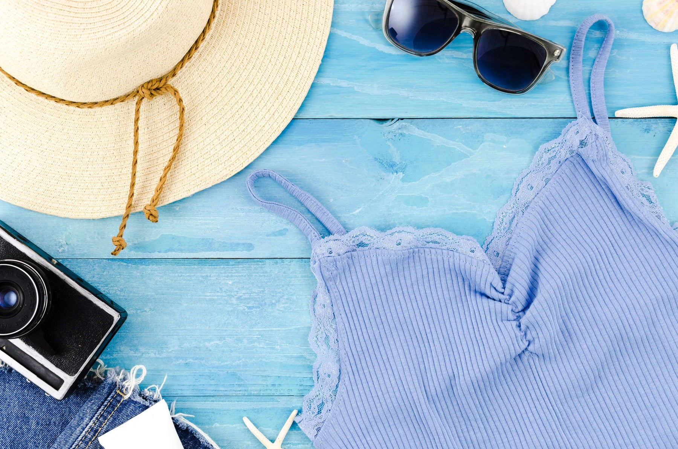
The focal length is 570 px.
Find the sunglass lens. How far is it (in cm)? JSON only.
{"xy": [509, 59], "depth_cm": 44.6}
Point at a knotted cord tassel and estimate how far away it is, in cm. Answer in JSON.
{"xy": [150, 207], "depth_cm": 42.3}
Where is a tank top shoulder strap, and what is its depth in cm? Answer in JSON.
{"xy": [595, 72], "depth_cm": 46.2}
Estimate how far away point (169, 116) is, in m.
0.428
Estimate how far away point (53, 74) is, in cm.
36.9
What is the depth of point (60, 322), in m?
0.442
